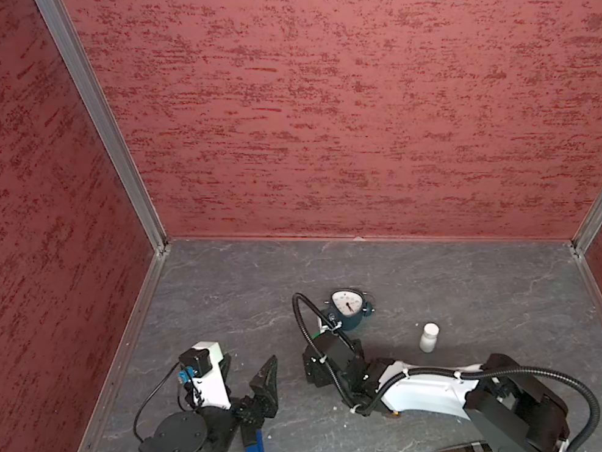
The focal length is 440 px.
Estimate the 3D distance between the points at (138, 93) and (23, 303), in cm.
48.9
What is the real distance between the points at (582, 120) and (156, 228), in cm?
110.3
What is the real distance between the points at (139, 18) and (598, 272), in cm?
123.5
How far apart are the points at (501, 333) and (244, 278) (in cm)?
66.2
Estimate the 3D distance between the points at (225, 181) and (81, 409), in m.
0.611
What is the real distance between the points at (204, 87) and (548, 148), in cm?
78.7
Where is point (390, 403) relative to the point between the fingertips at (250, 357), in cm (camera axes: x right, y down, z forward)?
21.8, 6.7, -2.1
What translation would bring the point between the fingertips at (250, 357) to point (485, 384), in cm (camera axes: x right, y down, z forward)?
32.9, 1.1, -13.5
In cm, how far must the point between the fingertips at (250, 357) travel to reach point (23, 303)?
42.1
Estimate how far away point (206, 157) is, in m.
1.070
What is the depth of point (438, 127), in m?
0.987
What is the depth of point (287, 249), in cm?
122.5
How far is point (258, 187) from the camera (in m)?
1.134
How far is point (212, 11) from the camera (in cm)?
81.5
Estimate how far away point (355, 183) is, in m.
1.114
